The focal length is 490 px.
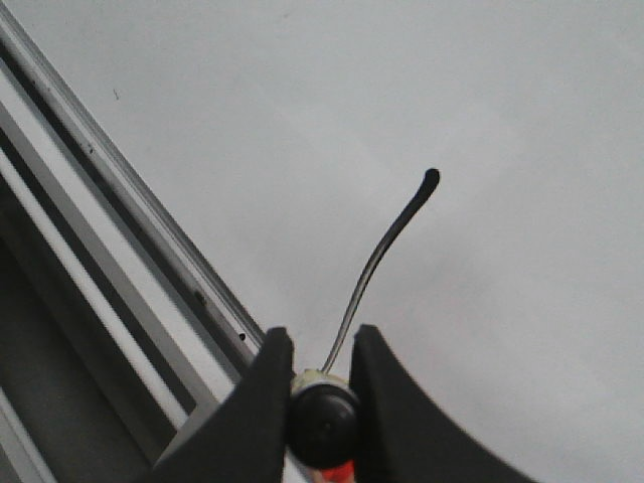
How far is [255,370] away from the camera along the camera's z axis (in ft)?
0.296

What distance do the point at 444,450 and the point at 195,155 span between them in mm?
271

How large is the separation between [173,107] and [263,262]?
0.122m

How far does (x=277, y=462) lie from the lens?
6.9cm

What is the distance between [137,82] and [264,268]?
0.159 meters

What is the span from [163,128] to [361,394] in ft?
0.887

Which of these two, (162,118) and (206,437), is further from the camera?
(162,118)

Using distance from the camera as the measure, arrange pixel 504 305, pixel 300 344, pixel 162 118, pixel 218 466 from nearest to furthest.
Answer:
pixel 218 466 → pixel 504 305 → pixel 300 344 → pixel 162 118

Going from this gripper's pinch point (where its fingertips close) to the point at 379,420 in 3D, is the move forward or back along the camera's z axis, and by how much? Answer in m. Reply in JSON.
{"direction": "back", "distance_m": 0.042}

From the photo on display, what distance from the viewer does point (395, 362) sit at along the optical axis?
0.308 feet

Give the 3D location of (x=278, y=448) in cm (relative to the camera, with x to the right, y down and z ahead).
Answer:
(-0.7, 3.1, 7.0)

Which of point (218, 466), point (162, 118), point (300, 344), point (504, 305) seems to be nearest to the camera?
point (218, 466)

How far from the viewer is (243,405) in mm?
79

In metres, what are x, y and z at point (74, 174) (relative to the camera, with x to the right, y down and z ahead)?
(-0.152, -0.034, 0.300)

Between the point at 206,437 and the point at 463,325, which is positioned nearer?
the point at 206,437

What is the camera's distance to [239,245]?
287 millimetres

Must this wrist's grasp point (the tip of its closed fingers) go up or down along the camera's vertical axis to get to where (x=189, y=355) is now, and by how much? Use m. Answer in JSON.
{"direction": "down", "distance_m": 0.033}

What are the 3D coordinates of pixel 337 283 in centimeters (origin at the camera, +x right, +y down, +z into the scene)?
(0.6, 2.9, 27.0)

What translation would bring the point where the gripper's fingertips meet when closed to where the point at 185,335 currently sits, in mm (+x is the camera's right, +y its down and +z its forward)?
(-75, 23, 144)

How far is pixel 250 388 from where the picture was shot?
84mm

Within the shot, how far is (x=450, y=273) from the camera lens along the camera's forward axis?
25.4 centimetres

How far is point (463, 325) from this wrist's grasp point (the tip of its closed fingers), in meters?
0.147

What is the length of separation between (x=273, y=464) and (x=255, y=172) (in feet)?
0.797

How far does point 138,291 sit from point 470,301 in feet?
0.579

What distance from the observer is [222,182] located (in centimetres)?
30.0

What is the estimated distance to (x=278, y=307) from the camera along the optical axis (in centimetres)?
27.3
